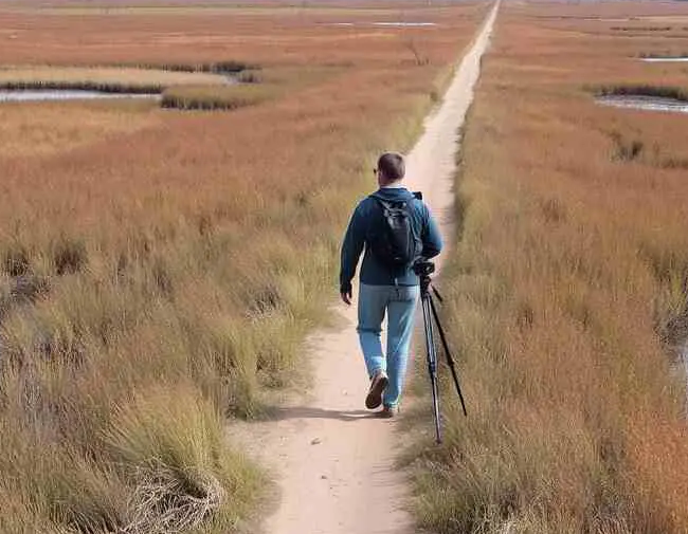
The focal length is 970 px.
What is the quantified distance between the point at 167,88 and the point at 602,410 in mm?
38538

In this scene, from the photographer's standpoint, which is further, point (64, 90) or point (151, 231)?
point (64, 90)

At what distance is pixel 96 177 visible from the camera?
19187 millimetres

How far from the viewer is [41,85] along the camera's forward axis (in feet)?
151

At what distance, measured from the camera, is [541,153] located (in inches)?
832

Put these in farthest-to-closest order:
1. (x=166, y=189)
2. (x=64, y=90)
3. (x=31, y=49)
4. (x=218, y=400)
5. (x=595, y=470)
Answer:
(x=31, y=49), (x=64, y=90), (x=166, y=189), (x=218, y=400), (x=595, y=470)

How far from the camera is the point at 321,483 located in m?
6.46

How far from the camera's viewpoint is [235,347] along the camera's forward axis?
832 cm

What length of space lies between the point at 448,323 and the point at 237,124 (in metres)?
19.7

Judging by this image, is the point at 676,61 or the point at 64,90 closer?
the point at 64,90

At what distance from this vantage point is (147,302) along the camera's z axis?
417 inches

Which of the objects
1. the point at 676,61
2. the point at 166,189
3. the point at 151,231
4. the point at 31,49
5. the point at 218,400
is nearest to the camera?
the point at 218,400

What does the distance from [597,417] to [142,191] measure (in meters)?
12.1

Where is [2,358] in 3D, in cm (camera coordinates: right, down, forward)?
(-342, 92, 972)

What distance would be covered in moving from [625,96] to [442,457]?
36.3 m

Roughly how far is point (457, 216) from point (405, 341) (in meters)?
8.17

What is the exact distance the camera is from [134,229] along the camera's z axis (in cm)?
1469

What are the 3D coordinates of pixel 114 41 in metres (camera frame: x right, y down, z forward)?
(-18.24, -17.94, 76.65)

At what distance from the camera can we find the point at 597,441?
20.4 feet

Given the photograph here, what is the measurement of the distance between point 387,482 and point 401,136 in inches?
724

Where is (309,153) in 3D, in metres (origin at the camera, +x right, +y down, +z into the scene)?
(-0.75, -2.48, 21.08)

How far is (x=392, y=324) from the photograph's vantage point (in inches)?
290

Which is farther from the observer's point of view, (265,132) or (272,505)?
(265,132)
